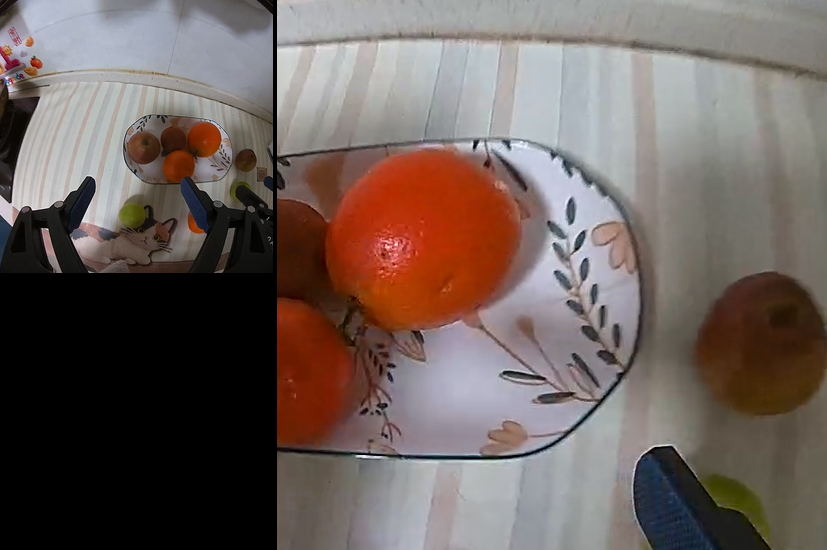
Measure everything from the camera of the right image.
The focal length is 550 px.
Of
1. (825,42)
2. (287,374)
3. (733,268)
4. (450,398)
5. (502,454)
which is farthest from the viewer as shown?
(825,42)

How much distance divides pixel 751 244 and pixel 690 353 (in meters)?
0.073

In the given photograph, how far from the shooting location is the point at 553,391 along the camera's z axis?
0.250m

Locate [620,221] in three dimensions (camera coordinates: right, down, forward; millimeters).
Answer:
(33, -26, 266)

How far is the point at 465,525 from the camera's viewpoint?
239 millimetres

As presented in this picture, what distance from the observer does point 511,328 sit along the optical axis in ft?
0.875

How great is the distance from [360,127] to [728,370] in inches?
9.73

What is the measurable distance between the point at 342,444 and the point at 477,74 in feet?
0.766

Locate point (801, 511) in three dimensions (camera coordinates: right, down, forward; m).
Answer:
(0.134, 0.116, 0.247)

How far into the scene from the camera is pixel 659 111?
326 millimetres

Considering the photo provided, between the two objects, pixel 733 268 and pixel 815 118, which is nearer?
pixel 733 268

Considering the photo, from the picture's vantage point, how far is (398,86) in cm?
32.9

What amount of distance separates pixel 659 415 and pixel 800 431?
79 mm

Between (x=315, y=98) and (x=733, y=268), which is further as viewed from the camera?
(x=315, y=98)

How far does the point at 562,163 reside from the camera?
27.6 centimetres

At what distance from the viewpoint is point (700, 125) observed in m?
0.323

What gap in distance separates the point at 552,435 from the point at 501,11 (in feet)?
0.832

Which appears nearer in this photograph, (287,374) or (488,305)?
(287,374)

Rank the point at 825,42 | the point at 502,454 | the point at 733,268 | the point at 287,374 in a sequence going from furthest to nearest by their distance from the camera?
the point at 825,42, the point at 733,268, the point at 502,454, the point at 287,374

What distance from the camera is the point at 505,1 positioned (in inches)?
12.44

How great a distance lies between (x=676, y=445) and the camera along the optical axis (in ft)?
0.843

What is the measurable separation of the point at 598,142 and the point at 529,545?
0.218 m

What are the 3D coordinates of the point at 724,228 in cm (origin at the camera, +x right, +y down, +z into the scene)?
(9.7, -2.6, 29.9)
